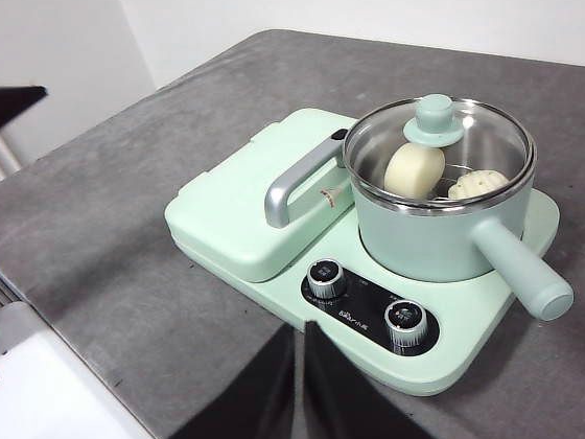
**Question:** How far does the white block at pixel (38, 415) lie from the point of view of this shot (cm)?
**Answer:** 46.4 centimeters

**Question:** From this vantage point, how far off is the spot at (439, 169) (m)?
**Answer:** 0.442 meters

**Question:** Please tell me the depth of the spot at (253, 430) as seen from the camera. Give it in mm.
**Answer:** 74 millimeters

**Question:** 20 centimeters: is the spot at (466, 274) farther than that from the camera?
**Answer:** Yes

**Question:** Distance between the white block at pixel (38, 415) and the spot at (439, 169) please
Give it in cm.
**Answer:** 45.5 centimeters

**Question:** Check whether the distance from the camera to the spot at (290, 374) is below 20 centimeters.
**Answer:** Yes

